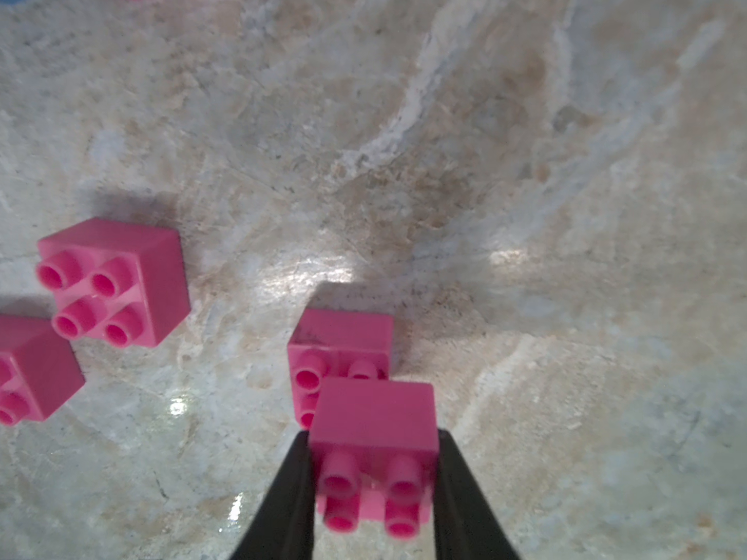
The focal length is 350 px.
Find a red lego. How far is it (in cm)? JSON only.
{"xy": [375, 432], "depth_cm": 8.4}
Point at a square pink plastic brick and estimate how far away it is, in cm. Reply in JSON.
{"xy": [8, 362], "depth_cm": 12.2}
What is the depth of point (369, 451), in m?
0.082
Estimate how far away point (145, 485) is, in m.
0.174
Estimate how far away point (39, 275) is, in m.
0.098
